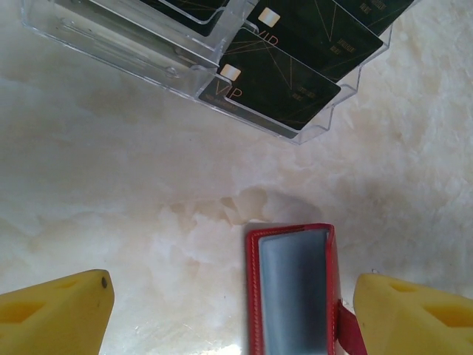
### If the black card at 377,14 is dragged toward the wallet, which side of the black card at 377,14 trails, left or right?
Right.

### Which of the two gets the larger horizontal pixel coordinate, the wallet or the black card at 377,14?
The black card.

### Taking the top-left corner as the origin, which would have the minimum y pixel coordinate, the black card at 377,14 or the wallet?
The black card.

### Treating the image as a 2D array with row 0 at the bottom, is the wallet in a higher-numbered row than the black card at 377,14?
No.

